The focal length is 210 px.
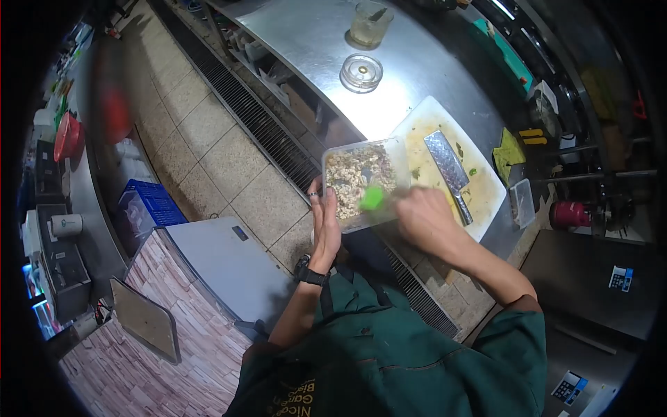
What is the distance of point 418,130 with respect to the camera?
551 millimetres

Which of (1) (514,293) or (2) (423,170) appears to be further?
(2) (423,170)

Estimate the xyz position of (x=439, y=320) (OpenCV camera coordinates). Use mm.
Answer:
(758, 907, 1437)

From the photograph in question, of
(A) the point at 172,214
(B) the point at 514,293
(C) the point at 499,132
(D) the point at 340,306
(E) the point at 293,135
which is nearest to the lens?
(B) the point at 514,293

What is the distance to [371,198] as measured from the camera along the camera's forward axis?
1.441ft

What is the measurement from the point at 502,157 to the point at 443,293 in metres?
1.218

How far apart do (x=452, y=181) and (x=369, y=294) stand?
0.389 metres

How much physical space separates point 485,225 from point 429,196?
0.472m

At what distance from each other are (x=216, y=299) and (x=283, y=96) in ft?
3.417

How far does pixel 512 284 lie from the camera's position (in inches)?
9.51

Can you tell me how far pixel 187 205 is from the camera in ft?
3.809

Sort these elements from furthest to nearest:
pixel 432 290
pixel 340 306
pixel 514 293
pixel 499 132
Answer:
1. pixel 432 290
2. pixel 499 132
3. pixel 340 306
4. pixel 514 293

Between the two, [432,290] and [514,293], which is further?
[432,290]

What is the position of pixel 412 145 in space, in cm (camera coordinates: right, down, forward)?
(18.4, -17.1, 54.7)

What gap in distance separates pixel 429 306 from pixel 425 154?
1329 mm

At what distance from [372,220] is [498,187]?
526mm

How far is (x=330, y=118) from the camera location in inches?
34.06

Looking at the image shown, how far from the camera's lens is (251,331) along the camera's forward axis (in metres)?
0.495

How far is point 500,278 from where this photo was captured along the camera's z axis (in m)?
0.245

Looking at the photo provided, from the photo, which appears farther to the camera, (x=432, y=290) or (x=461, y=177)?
(x=432, y=290)

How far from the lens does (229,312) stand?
1.716 feet

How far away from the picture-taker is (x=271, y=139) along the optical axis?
132.2 cm

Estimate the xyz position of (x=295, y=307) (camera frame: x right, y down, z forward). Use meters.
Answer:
(-0.090, 0.176, 0.343)
